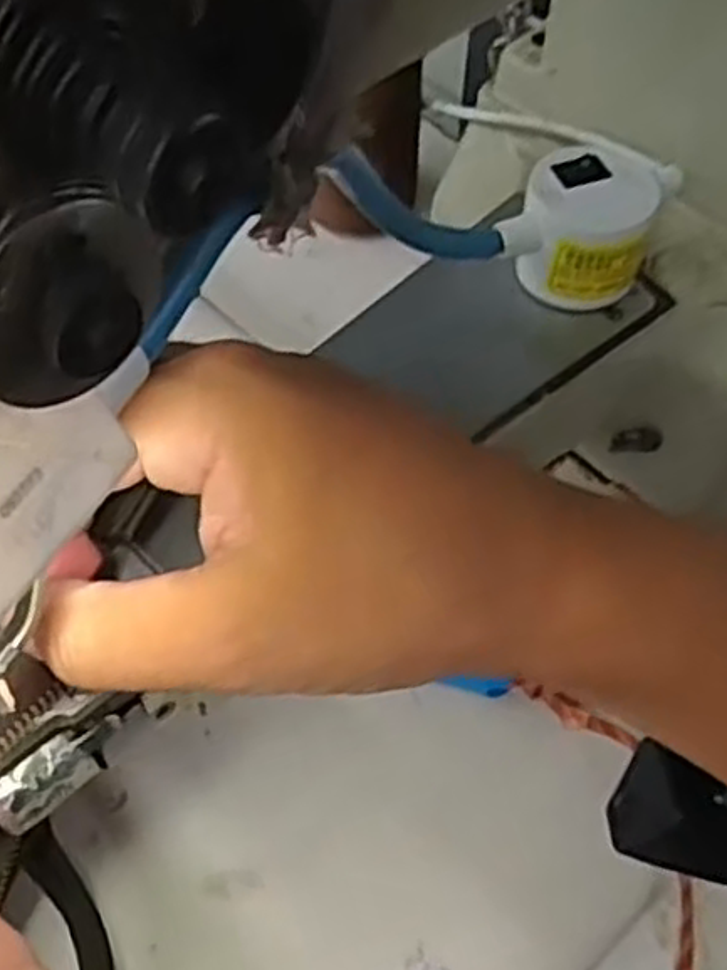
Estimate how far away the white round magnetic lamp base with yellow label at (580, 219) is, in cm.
31.6
